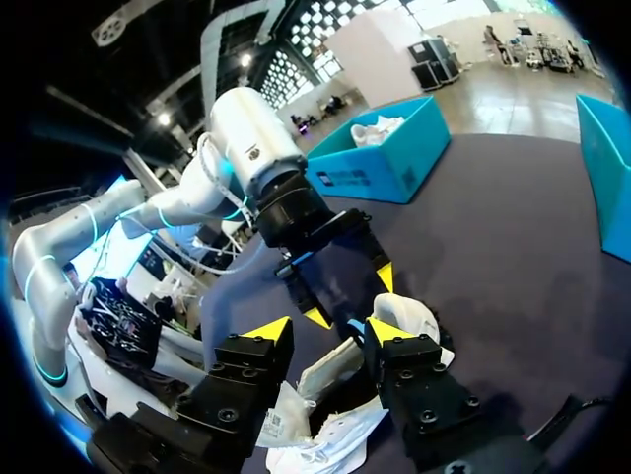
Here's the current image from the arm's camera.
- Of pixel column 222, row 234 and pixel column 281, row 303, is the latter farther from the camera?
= No
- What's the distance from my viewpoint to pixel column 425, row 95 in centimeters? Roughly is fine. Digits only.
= 357
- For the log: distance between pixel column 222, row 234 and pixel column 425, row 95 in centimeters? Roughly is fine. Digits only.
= 505
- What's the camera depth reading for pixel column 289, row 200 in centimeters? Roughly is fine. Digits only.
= 18
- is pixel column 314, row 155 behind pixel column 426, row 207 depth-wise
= Yes
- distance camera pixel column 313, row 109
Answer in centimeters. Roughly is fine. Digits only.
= 570
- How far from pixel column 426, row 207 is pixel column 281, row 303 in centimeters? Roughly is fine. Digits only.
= 36
